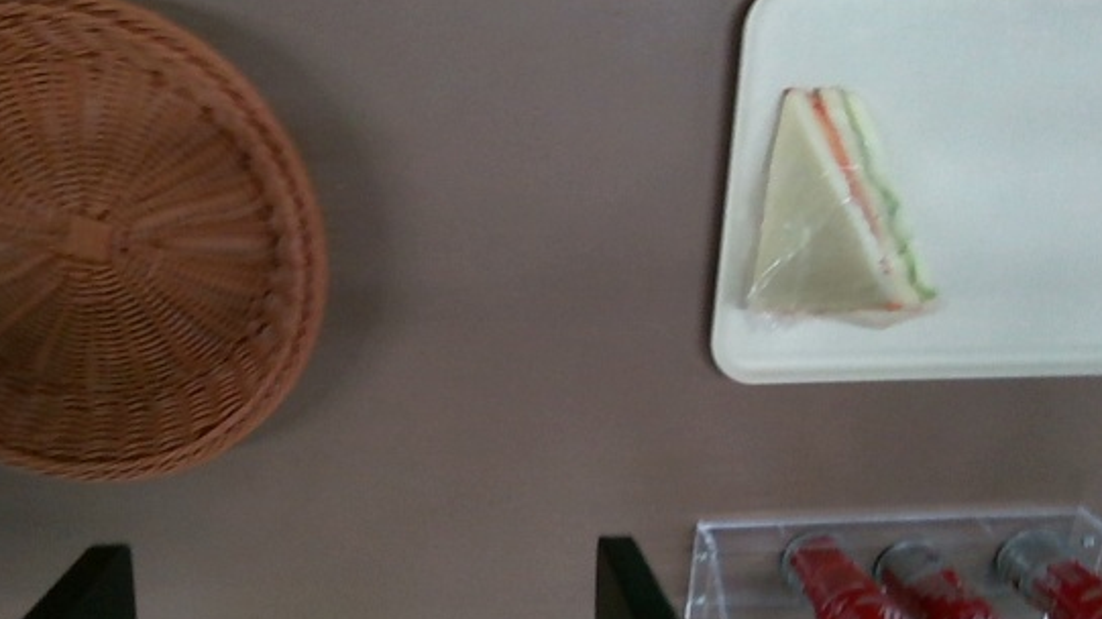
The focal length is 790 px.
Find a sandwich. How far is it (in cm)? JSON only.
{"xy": [830, 214], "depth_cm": 51.3}
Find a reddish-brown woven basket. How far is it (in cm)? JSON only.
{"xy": [64, 233], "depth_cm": 48.5}
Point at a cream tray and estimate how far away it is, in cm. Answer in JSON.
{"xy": [1019, 88], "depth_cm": 49.3}
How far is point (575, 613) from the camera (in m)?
0.613
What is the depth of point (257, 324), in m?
0.498
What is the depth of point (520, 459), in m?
0.565
